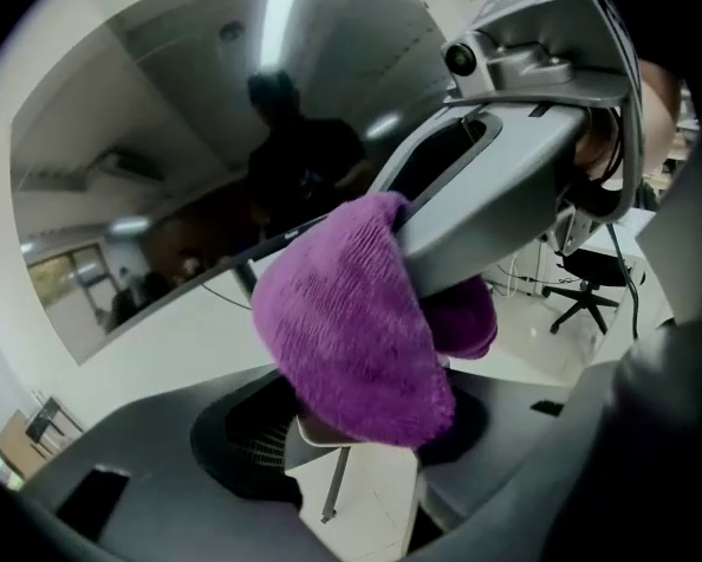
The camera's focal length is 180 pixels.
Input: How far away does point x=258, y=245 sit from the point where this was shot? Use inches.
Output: 10.0in
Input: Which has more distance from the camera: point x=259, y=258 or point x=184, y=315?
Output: point x=184, y=315
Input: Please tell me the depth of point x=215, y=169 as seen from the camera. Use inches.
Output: 7.7in
